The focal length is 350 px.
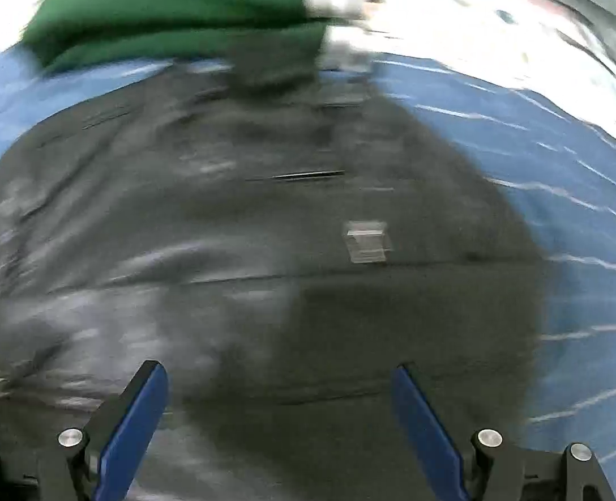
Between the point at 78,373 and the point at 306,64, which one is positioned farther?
the point at 306,64

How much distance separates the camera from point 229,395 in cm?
15.9

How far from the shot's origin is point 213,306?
0.569ft

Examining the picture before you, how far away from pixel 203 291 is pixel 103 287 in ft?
0.19

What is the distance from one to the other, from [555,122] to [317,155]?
12.15 inches

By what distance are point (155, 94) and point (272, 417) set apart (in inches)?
8.92

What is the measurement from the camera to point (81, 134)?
195 millimetres

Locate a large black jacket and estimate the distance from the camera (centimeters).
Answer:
(259,240), 19.4 centimeters

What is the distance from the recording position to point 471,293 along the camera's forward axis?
20.5 cm

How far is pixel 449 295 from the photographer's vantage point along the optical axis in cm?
20.2

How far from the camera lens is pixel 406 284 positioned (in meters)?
0.20

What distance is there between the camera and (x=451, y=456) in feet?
0.21

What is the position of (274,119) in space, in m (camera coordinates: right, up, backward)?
(-0.022, 0.091, -0.229)

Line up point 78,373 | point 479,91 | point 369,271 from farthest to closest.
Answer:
point 479,91, point 369,271, point 78,373

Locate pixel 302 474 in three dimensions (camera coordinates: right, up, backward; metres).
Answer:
(-0.001, -0.113, -0.150)

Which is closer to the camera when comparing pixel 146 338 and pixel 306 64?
pixel 146 338

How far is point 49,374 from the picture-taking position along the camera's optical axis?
5.62 inches

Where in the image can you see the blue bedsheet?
(593, 319)

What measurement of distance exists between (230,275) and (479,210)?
180 millimetres
